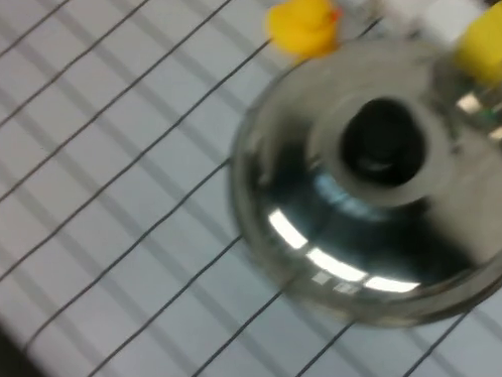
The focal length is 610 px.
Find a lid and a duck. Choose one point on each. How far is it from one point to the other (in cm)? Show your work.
Lid: pixel (385, 195), depth ≈ 38.3 cm
Duck: pixel (302, 23), depth ≈ 44.1 cm
Difference across the image ≈ 13.8 cm
Depth difference = 44.1 − 38.3 = 5.8 cm
Distance = √(difference across the image² + depth difference²) = √(13.8² + 5.8²) = 15.0 cm
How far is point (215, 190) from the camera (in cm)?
43.7
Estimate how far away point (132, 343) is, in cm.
41.8
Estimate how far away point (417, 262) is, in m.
0.382
